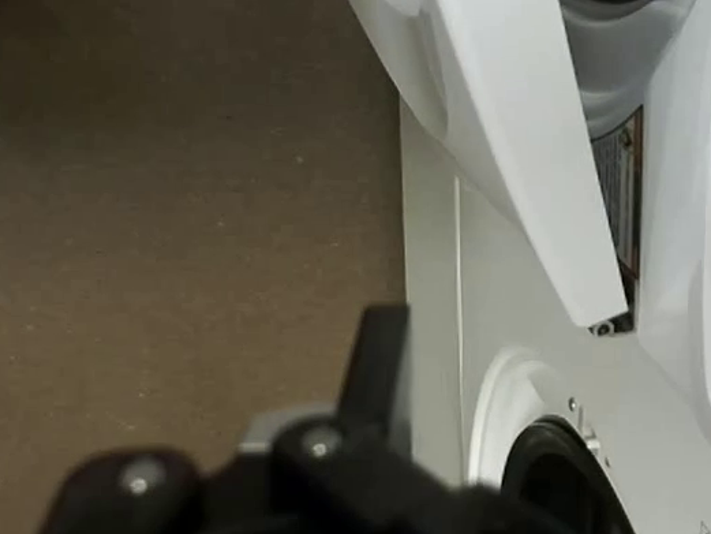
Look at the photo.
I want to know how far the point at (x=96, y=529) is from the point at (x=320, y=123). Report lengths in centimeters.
90.3

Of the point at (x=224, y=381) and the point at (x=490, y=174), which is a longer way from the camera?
point at (x=224, y=381)

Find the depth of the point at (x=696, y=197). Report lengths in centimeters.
29.6

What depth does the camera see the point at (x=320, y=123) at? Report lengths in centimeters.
99.1

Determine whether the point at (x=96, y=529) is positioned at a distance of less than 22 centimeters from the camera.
Yep

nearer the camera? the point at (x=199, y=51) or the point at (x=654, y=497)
point at (x=654, y=497)

